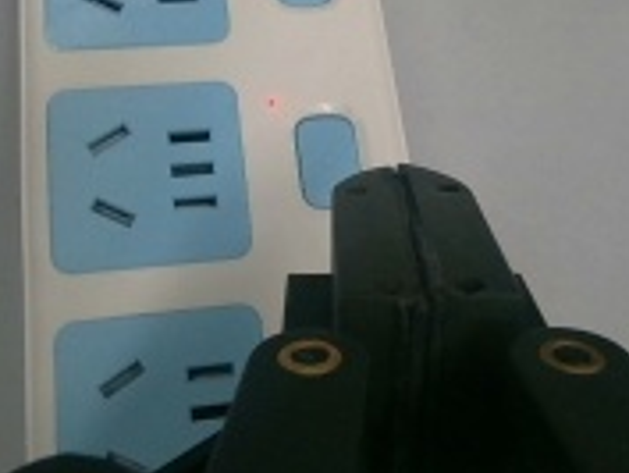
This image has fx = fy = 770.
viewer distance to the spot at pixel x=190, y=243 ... 0.132 meters
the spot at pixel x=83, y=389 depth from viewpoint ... 0.124 meters
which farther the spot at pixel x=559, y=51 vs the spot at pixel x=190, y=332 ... The spot at pixel x=559, y=51
